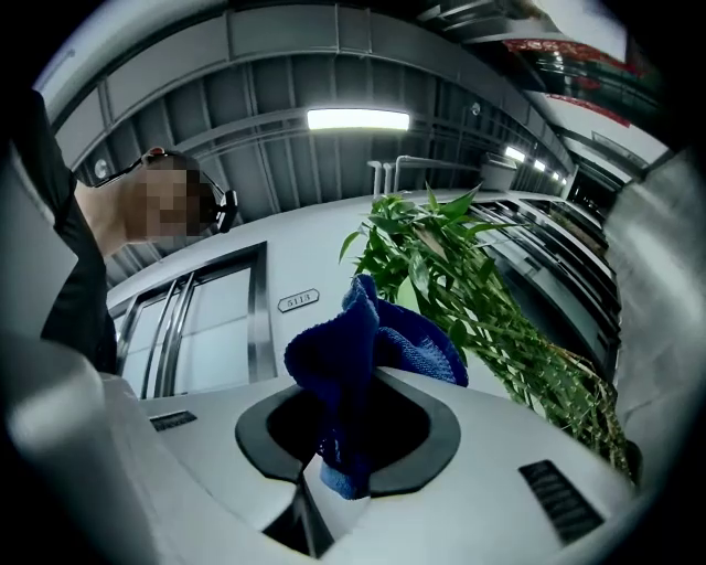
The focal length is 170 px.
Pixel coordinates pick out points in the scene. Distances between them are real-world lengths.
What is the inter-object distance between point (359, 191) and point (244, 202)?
5.027ft

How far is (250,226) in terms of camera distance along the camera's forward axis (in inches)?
71.66

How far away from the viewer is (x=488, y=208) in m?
2.108

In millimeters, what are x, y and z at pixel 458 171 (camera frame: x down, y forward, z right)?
(-1912, 2279, 1813)

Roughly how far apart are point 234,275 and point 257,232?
2.063ft

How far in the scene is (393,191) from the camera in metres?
1.988

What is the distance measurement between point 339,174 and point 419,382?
7.787 ft

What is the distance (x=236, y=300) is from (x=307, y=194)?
1.592 m

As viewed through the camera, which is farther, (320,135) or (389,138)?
(389,138)

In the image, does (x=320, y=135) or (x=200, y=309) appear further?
(x=320, y=135)

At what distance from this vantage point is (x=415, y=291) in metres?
0.343

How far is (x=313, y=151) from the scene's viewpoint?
1645 mm

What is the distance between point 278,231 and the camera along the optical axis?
5.442ft

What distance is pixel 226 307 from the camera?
1.068 m

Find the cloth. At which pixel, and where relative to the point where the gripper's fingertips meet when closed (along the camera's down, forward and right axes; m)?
(355, 352), offset (-0.018, -0.027, 0.008)

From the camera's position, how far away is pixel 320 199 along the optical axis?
2087mm

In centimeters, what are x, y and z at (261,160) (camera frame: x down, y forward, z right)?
(-138.2, 150.4, -102.4)

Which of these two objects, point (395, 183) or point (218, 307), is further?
point (395, 183)

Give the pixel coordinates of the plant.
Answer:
(462, 287)
